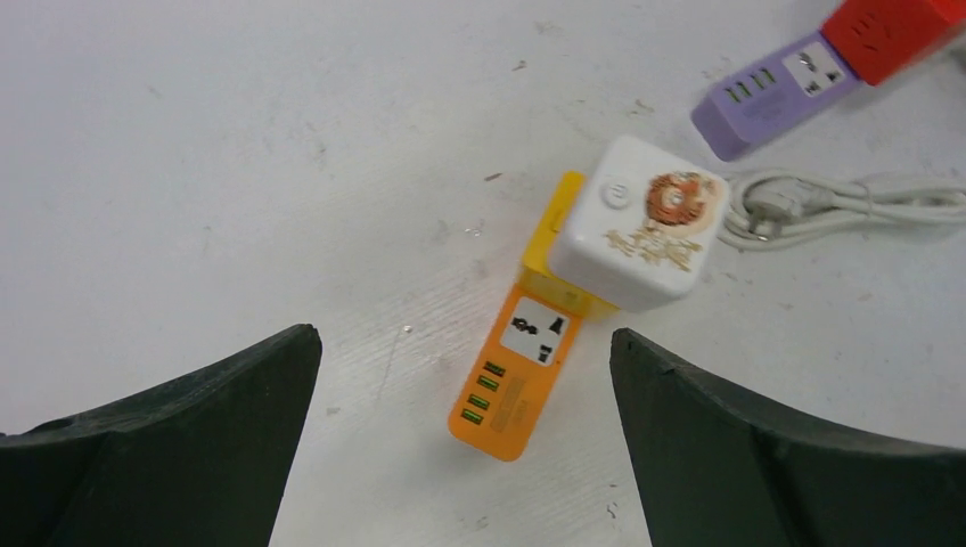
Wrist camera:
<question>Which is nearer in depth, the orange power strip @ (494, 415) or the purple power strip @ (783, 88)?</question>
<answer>Pretty sure it's the orange power strip.</answer>
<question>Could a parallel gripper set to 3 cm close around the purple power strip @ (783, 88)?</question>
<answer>no</answer>
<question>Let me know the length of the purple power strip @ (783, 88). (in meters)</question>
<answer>It's about 0.107 m long.</answer>
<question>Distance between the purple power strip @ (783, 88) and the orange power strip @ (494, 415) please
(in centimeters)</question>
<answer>Best guess: 29.9 cm.</answer>
